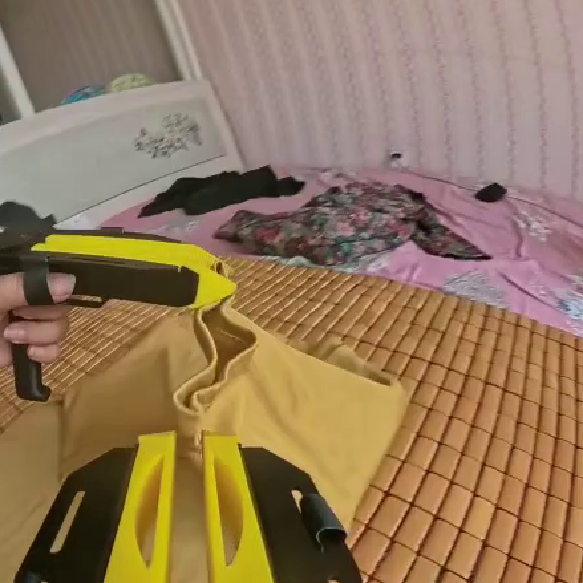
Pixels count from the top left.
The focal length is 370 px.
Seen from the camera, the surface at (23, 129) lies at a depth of 42 inches.
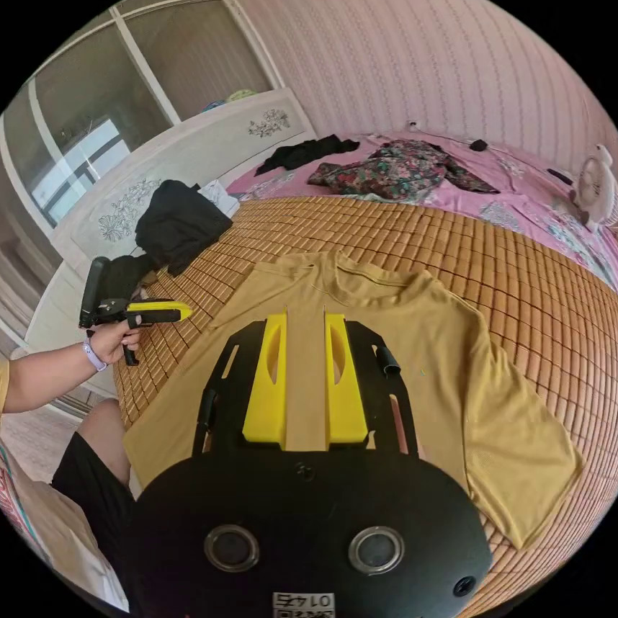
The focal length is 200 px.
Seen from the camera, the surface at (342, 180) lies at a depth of 19 inches.
